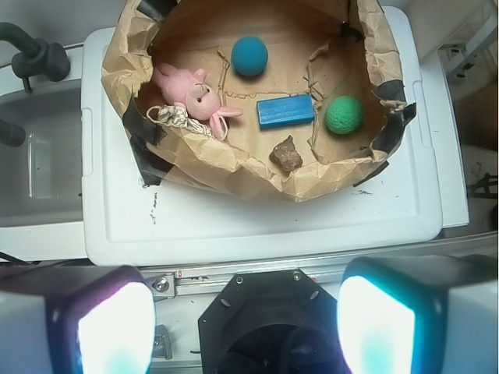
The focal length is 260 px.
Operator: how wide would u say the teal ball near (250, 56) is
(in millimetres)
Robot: I'd put it at 41 millimetres.
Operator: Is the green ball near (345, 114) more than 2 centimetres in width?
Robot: Yes.
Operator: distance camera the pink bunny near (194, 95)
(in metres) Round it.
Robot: Maybe 0.26 metres.
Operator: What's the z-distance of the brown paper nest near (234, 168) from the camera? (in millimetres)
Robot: It's 189 millimetres away.
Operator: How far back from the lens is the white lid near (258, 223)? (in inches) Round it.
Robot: Maybe 11 inches.
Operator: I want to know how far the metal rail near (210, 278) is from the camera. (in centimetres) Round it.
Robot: The camera is 28 centimetres from the metal rail near (210, 278).
